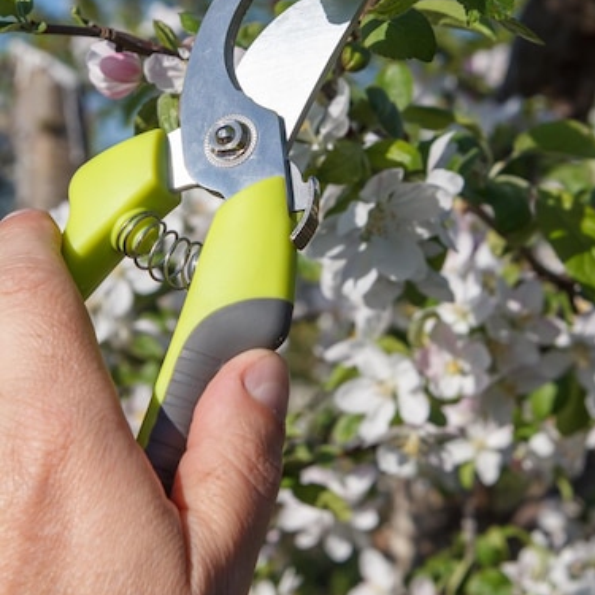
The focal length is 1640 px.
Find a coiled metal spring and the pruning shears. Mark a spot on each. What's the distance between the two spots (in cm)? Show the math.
Coiled metal spring: at (159, 249), depth: about 50.1 cm
Pruning shears: at (238, 180), depth: about 49.2 cm
Gap across the image: about 3.3 cm
Depth gap = 50.1 - 49.2 = 0.9 cm
Total distance = sqrt(gap across the image^2 + depth gap^2) = sqrt(3.3^2 + 0.9^2) = 3.4 cm
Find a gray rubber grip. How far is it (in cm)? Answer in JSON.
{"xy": [205, 365], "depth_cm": 46.7}
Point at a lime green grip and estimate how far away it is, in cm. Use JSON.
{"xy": [224, 313], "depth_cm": 46.4}
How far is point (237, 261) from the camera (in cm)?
46.9
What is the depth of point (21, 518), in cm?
41.3
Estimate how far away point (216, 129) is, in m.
0.503
